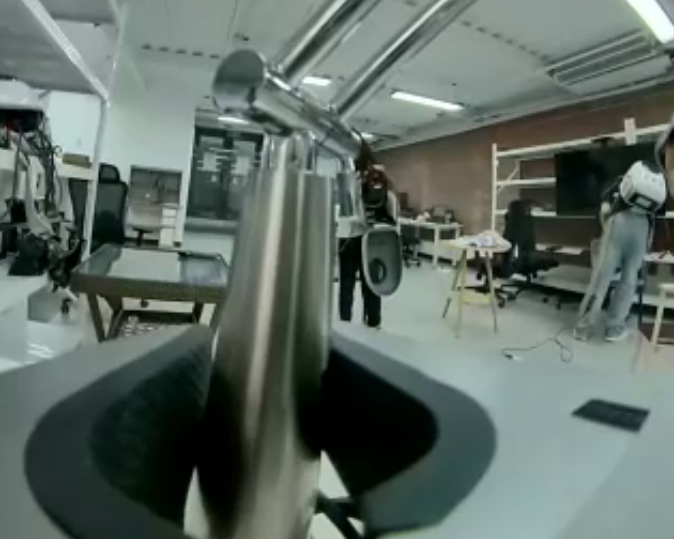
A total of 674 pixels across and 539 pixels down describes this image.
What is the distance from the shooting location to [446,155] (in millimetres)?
5604

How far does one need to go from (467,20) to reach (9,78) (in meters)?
3.640

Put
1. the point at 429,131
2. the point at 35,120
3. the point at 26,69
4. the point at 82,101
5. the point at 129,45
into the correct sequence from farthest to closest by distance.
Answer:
the point at 429,131 > the point at 82,101 > the point at 129,45 > the point at 26,69 > the point at 35,120

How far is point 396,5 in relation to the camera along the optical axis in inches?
89.48

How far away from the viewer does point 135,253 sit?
1.365 m

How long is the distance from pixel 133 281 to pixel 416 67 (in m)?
4.181

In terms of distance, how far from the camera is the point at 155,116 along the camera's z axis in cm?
363.0

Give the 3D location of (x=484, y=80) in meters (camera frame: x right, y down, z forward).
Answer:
(2.214, -2.442, 4.012)

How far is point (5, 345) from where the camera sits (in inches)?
41.32

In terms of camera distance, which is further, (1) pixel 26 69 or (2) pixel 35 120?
(1) pixel 26 69

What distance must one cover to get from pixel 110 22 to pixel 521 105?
5485 millimetres

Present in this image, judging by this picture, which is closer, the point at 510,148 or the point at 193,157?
the point at 193,157

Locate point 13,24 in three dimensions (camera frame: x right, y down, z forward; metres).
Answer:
(-0.869, -0.618, 0.415)

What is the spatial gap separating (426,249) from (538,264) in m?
2.374

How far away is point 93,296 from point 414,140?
5.681m

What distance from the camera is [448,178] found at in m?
5.661

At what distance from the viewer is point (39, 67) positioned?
2.335ft

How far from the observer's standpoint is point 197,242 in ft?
15.008

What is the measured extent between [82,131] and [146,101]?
118.0cm

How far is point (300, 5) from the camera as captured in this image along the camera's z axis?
91.01 inches

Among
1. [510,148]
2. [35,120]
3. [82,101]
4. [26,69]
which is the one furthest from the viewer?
[510,148]

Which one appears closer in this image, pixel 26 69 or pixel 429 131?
pixel 26 69

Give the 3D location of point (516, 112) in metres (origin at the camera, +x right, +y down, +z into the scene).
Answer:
(2.916, -2.192, 4.561)
